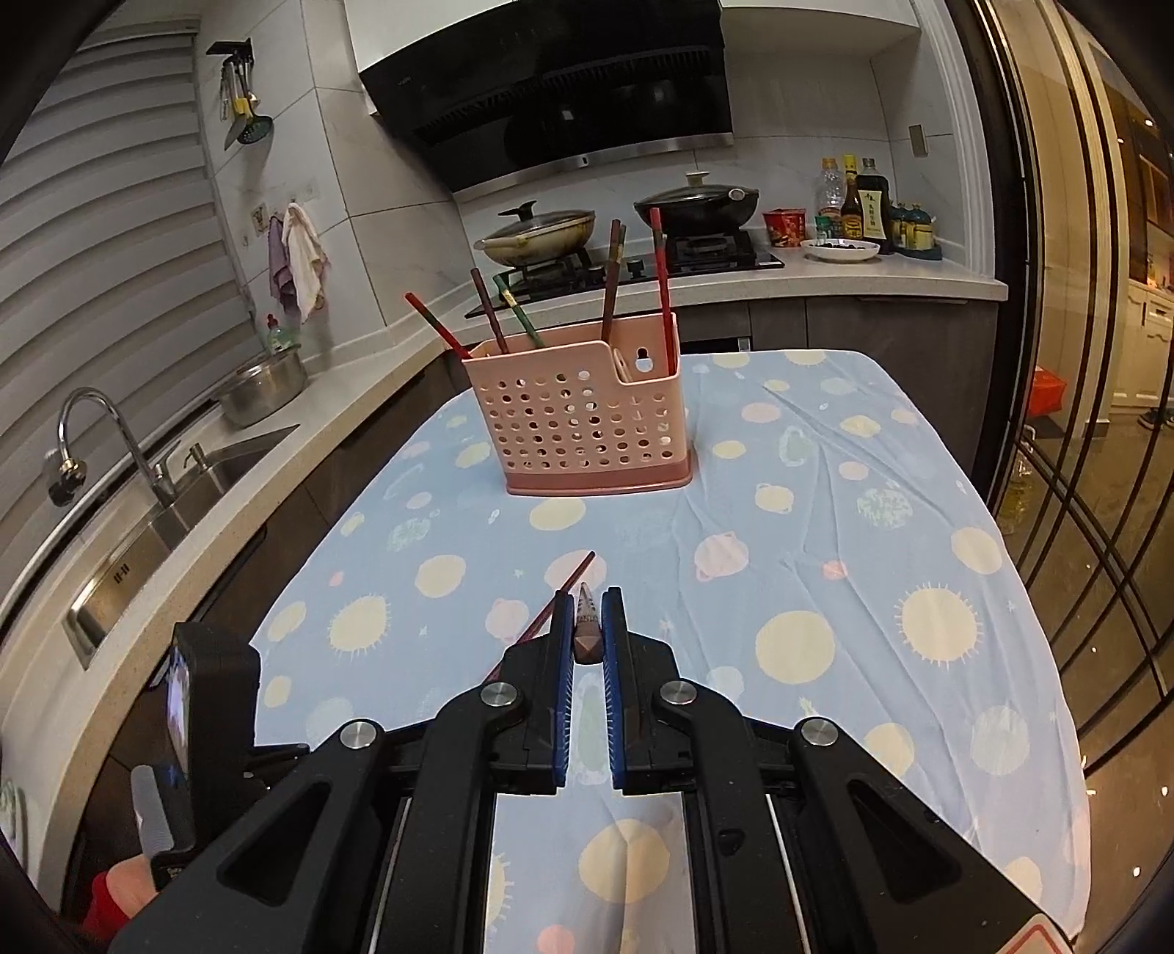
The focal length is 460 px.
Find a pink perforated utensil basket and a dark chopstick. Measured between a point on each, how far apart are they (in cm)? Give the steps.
Pink perforated utensil basket: pixel (572, 428), depth ~ 39.0 cm
Dark chopstick: pixel (483, 293), depth ~ 40.4 cm
Offset in the image plane ~ 16.5 cm
Depth offset = 40.4 - 39.0 = 1.4 cm
Distance = sqrt(offset in the image plane**2 + depth offset**2) = sqrt(16.5**2 + 1.4**2) = 16.6 cm
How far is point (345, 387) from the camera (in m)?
0.80
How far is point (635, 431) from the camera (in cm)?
38.3
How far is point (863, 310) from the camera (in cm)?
74.9
